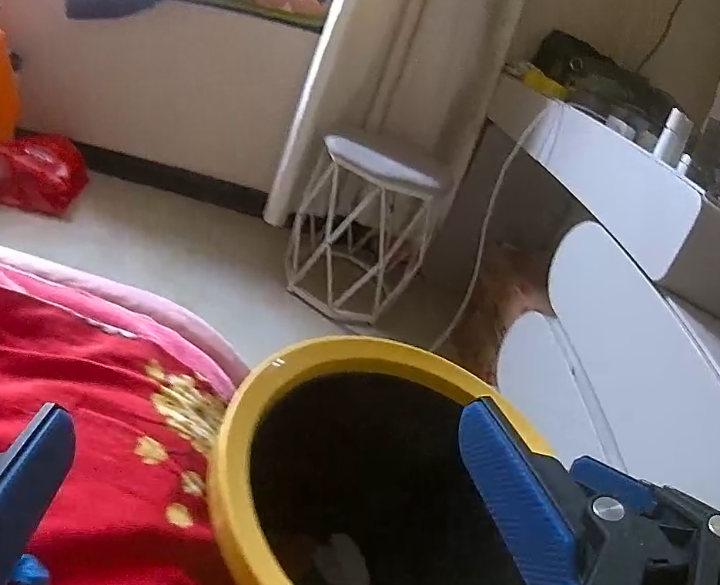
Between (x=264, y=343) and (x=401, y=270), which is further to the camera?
(x=401, y=270)

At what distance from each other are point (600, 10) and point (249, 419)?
61.12 inches

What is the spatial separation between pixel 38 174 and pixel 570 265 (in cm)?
137.2

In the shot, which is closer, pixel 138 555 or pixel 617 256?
pixel 138 555

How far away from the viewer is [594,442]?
589mm

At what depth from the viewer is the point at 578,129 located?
0.82m

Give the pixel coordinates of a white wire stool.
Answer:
(370,237)

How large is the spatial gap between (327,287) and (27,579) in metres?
1.19

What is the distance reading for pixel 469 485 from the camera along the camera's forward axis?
382 millimetres

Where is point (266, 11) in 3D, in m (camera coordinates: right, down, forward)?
(-0.232, -0.802, 1.170)

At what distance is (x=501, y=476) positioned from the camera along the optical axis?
96 millimetres

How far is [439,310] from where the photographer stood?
1489mm

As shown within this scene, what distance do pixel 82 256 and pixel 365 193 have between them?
30.04 inches

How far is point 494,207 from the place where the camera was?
1442mm

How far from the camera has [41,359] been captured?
0.25 metres

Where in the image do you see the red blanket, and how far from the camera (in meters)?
(77,361), 0.263 meters

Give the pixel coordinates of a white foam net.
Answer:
(362, 584)

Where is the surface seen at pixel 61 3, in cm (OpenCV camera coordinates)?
(-88.9, -92.5, 106.6)

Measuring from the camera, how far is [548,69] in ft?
3.93

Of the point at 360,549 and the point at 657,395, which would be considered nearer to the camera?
the point at 360,549
